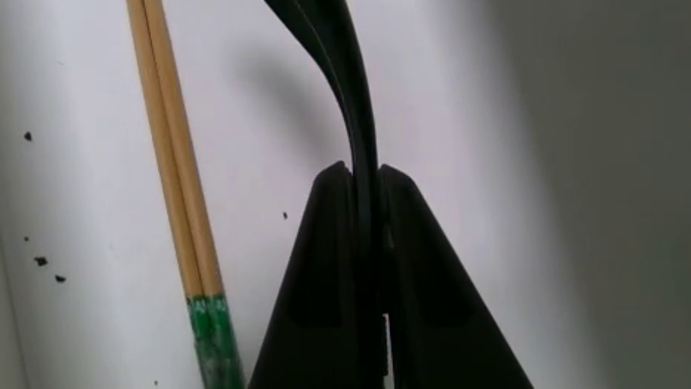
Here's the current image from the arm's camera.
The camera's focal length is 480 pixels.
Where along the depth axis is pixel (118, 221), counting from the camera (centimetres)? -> Close to 17.9cm.
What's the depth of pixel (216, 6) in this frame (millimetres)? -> Estimated at 192mm.
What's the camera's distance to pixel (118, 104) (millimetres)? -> It's roughly 182mm from the lens.
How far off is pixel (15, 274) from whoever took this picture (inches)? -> Maybe 6.8in.
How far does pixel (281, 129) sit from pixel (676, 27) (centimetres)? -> Approximately 19.1cm.
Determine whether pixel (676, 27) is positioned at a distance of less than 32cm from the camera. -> yes
